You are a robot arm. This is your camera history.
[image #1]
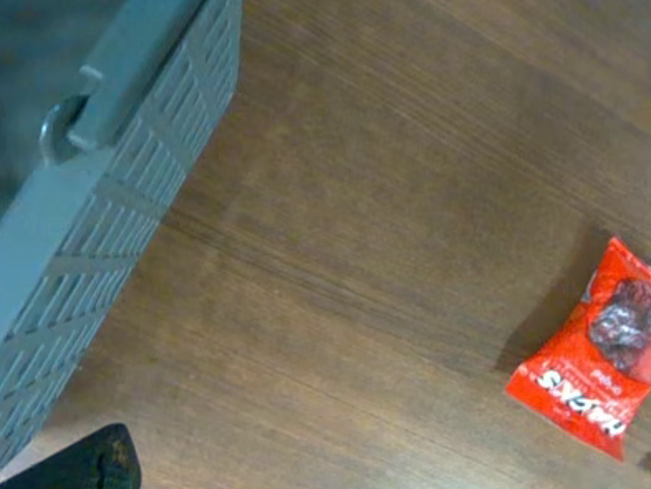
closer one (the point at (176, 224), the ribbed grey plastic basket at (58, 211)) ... the ribbed grey plastic basket at (58, 211)
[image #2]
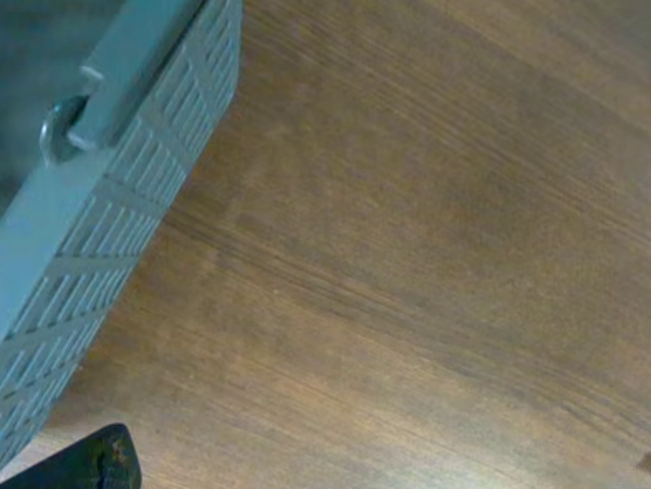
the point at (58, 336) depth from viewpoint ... 29.2 cm
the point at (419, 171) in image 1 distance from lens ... 45.4 cm
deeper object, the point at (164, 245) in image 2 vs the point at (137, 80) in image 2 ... the point at (164, 245) in image 2
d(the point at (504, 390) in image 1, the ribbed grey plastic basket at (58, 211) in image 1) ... 38.5 cm
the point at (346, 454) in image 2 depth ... 43.4 cm
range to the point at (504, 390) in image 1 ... 44.4 cm
